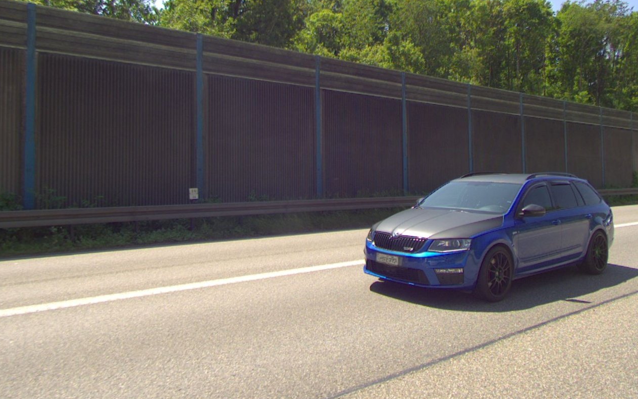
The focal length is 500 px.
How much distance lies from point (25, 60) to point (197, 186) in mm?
4817

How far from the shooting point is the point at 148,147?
39.7ft

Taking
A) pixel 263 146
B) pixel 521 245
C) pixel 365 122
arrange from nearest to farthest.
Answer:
pixel 521 245, pixel 263 146, pixel 365 122

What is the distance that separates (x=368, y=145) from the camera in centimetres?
1679

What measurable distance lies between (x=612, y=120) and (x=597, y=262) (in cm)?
2482

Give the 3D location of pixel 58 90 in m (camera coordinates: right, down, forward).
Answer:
(-5.80, -2.33, 10.76)

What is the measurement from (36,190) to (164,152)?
3006 millimetres

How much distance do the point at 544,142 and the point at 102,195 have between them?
2026 cm

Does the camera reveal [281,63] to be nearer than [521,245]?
No

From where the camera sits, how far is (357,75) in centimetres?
1658

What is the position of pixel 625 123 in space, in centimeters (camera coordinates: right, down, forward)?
(1762, -423, 2966)

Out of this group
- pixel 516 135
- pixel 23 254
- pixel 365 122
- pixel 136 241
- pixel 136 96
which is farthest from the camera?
pixel 516 135

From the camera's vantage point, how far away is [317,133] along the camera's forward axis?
15.5m

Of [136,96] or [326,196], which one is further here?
[326,196]

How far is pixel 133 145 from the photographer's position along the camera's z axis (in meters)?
11.8

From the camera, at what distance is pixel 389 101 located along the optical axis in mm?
17419

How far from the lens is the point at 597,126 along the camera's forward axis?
2734 centimetres

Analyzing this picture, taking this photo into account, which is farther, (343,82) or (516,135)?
(516,135)

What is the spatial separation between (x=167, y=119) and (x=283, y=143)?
3.59m

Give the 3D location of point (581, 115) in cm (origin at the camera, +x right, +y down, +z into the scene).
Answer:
(1349, -417, 2642)

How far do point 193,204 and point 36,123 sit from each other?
3787 millimetres

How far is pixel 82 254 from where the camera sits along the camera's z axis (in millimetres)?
8927

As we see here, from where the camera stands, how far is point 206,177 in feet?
43.1
